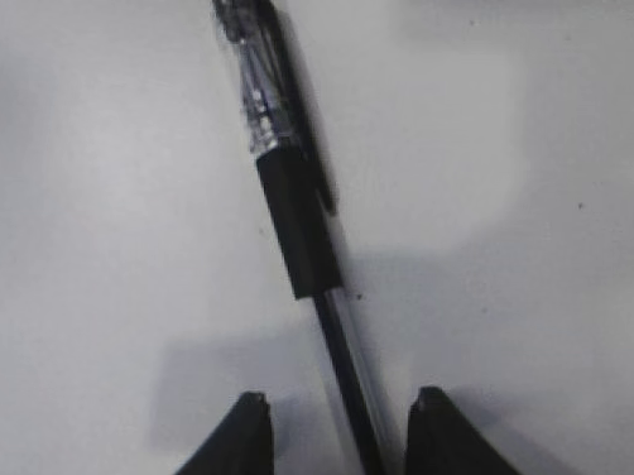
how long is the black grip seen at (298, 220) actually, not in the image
3.0 cm
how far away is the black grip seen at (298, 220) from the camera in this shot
12.2 cm
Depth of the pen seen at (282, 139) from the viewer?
12.5 cm
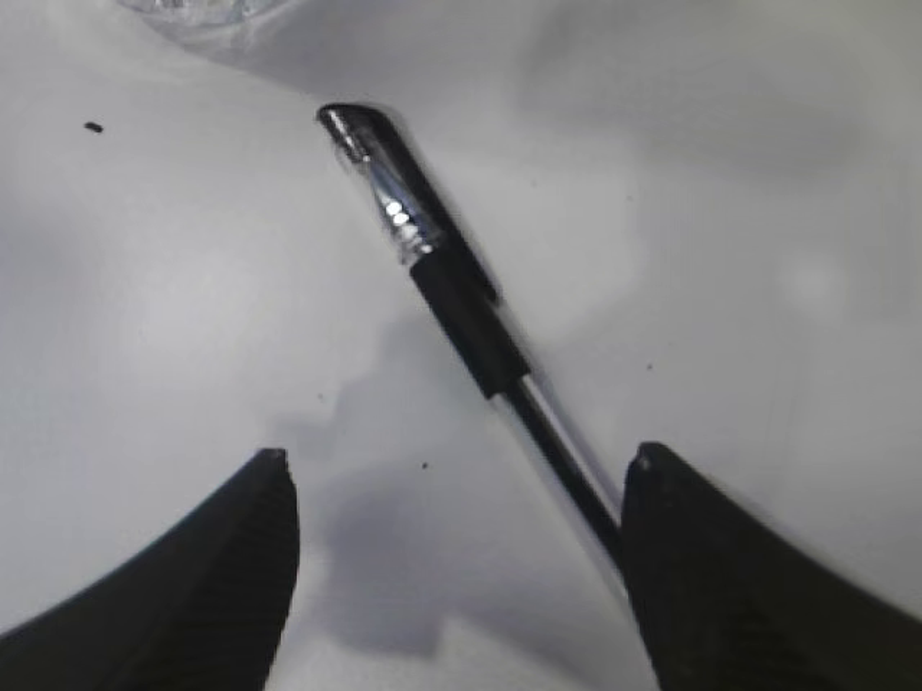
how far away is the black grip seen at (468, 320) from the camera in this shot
13.8 cm
